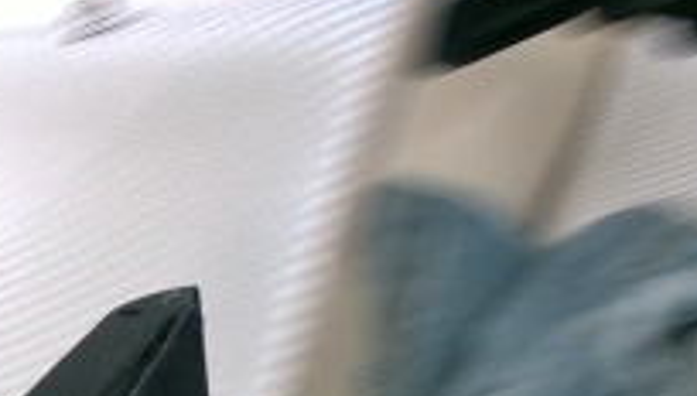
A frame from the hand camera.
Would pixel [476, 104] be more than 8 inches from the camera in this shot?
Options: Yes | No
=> Yes
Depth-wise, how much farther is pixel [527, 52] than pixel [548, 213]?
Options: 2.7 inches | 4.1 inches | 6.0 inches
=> 2.7 inches
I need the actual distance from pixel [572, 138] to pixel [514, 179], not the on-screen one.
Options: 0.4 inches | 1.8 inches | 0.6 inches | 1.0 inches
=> 1.8 inches
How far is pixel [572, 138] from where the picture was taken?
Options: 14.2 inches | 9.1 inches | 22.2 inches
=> 14.2 inches
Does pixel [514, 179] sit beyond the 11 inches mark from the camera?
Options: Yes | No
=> Yes
